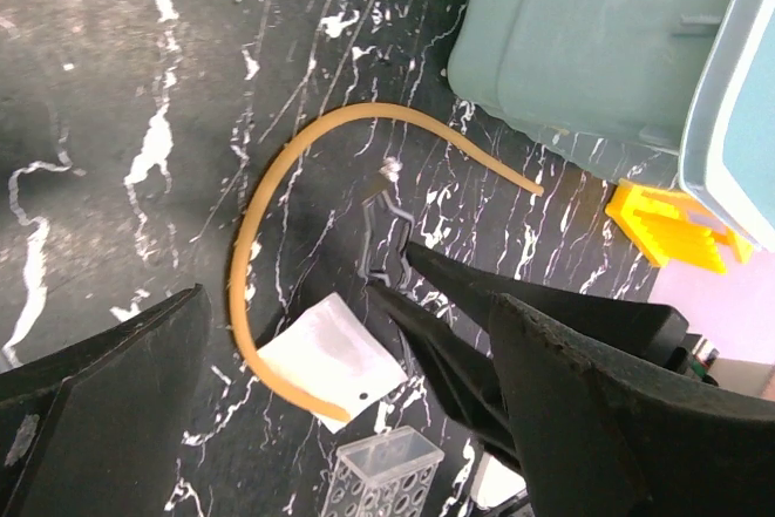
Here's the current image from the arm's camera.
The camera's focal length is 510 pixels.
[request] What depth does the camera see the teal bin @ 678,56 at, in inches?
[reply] roughly 7.3 in
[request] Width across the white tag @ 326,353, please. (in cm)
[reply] roughly 4.9 cm
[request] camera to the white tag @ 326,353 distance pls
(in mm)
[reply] roughly 290 mm
